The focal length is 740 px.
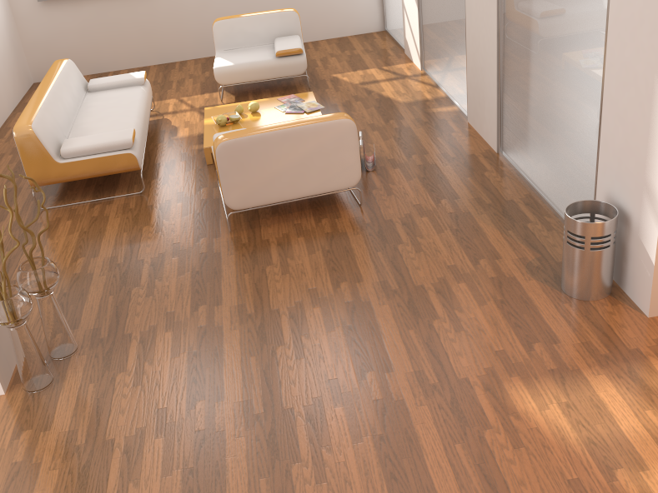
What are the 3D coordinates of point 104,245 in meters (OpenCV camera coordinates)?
(-1.49, -0.01, 4.88)

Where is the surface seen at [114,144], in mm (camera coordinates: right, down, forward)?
(-1574, -750, 5369)

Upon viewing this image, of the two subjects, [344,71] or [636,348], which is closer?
[636,348]

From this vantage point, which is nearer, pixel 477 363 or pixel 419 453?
pixel 419 453

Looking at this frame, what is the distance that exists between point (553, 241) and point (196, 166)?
114 inches

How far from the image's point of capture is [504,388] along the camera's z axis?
330cm

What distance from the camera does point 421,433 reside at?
312 centimetres

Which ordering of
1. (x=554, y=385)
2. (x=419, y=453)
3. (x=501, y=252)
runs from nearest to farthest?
(x=419, y=453)
(x=554, y=385)
(x=501, y=252)

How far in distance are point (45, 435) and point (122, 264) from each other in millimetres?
1495

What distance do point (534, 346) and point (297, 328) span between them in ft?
3.87

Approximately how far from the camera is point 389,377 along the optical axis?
344cm

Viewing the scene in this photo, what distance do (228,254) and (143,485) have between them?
1836 mm

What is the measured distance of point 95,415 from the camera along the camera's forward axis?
3.42 m

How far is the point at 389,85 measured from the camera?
23.4 ft

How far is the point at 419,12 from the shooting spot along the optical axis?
7.11 m

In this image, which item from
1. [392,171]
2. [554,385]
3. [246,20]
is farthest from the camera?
[246,20]

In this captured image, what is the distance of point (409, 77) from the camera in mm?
7290

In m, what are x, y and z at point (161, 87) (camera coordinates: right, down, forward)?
(-1.82, -1.74, 7.95)

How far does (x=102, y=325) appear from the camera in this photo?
4.06 m

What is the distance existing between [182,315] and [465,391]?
5.33 feet

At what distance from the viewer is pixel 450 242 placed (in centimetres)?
443

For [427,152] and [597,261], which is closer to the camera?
[597,261]

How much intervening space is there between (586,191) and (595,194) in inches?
5.0
